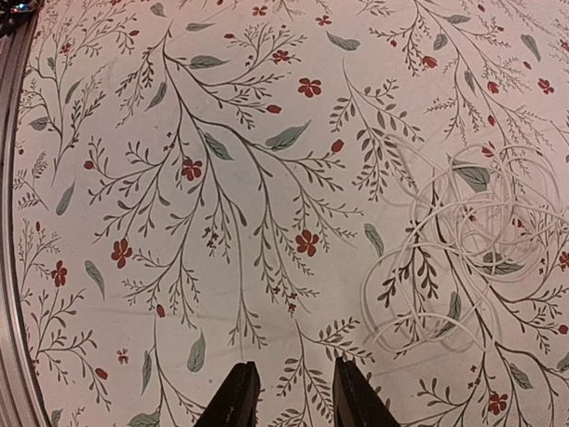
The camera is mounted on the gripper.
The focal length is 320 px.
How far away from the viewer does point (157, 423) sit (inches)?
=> 6.5 inches
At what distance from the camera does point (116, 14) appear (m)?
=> 0.251 metres
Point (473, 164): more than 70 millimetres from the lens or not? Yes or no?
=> yes
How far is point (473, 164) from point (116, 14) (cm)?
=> 35.0 centimetres
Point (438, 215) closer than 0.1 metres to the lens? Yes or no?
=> no
